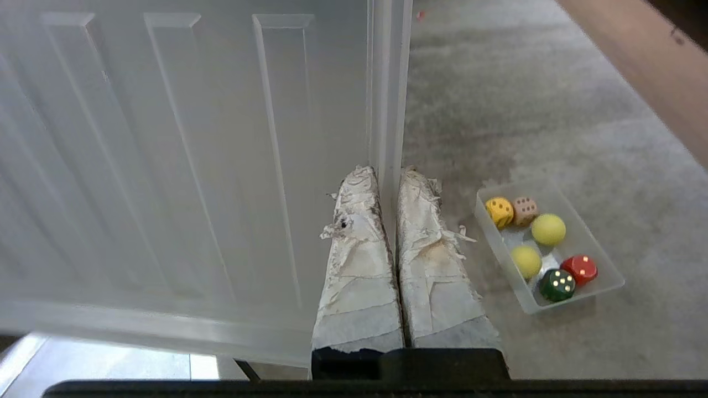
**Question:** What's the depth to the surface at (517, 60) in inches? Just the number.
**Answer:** 43.5

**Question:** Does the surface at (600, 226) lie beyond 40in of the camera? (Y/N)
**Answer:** N.

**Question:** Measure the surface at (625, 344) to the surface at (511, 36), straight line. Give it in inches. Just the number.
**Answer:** 38.2

